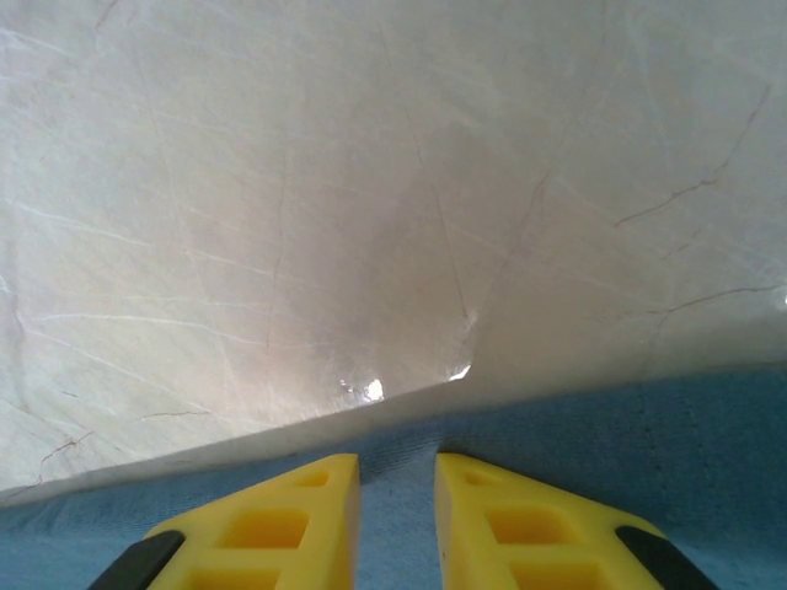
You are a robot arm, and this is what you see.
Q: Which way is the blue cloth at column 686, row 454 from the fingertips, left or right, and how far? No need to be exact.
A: Right: 0.04 metres.
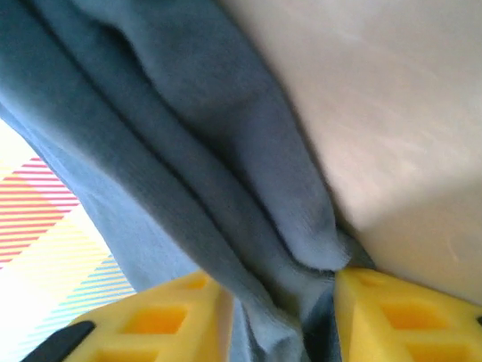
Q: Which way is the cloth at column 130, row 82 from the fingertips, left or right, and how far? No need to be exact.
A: Left: 0.03 metres.
